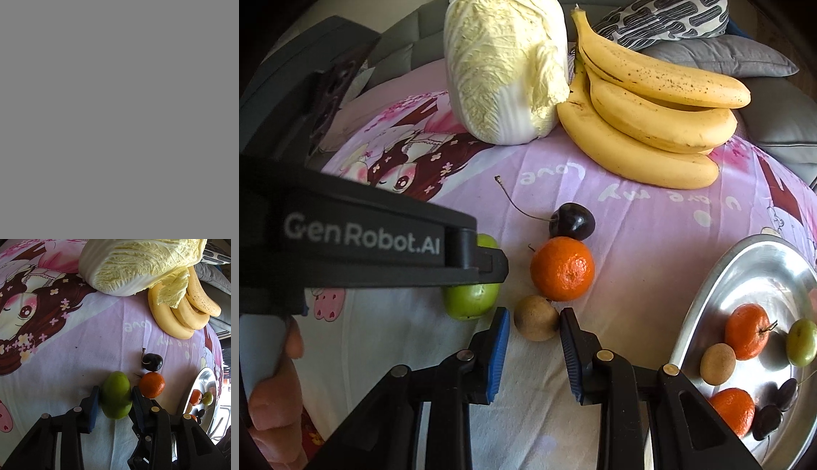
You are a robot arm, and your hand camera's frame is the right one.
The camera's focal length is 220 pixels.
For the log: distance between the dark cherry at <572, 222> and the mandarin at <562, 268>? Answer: It comes to 3.4 cm.
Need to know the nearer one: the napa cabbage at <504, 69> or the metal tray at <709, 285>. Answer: It's the metal tray.
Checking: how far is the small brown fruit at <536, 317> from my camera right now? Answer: It's 11.4 cm away.
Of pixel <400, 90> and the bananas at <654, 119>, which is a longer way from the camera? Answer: It would be pixel <400, 90>.
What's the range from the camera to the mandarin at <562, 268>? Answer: The depth is 11.8 cm.
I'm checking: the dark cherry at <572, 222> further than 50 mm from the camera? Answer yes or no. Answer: yes
